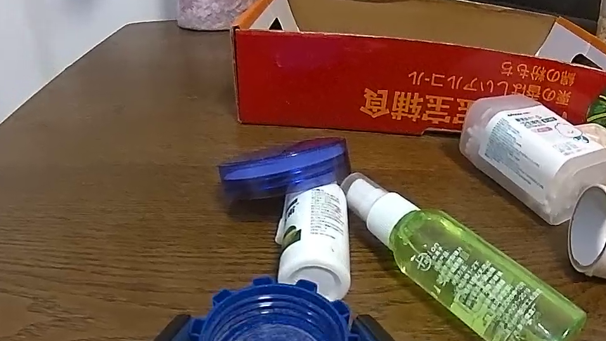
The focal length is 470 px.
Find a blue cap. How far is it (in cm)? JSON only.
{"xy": [315, 162], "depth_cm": 22.1}
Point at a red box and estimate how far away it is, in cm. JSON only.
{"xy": [403, 65], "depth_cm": 29.0}
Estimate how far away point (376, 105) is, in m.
0.31
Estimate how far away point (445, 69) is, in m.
0.29
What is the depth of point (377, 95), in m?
0.31
